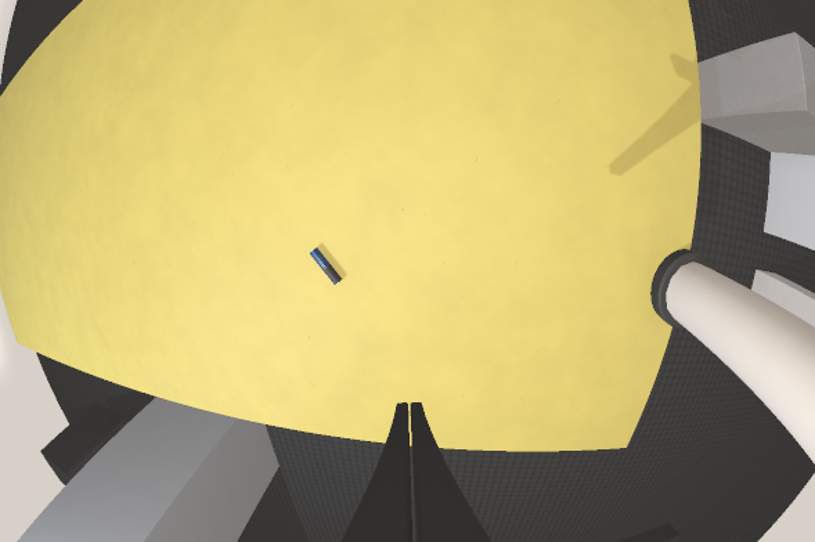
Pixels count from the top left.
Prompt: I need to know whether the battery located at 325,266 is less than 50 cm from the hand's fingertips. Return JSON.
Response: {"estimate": true}

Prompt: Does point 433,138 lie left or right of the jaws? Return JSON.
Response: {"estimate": "right"}

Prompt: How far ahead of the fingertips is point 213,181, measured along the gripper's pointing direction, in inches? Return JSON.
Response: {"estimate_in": 7.8}

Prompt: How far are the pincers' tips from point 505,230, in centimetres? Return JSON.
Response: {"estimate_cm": 22.3}

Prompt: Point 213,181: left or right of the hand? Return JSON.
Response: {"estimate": "left"}

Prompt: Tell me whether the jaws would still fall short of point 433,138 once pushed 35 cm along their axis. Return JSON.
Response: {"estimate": false}

